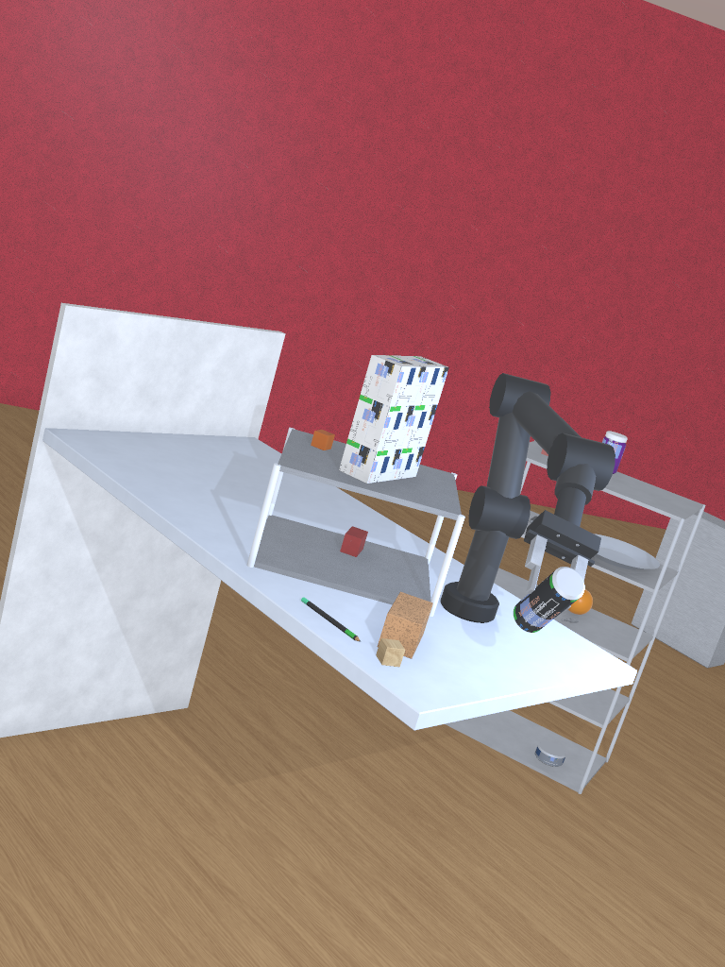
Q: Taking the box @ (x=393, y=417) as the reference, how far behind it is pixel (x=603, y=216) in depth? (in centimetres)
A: 365
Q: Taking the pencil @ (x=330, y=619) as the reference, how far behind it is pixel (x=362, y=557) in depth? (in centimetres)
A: 31
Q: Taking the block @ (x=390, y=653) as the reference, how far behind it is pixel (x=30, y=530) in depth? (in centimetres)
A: 74
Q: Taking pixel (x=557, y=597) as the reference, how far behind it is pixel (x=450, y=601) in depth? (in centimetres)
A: 37
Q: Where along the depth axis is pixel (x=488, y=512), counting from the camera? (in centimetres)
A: 196
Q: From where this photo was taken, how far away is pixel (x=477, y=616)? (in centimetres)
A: 200
